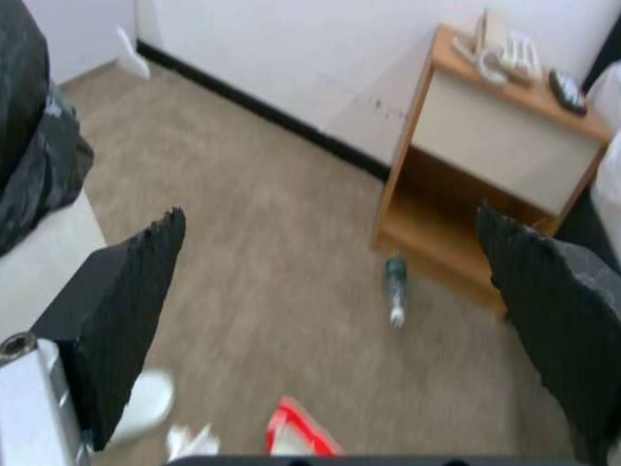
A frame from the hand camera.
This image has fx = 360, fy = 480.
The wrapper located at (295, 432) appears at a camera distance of 65.4 centimeters.
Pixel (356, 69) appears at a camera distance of 118.3 centimeters.
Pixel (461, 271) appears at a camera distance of 100.6 centimeters.
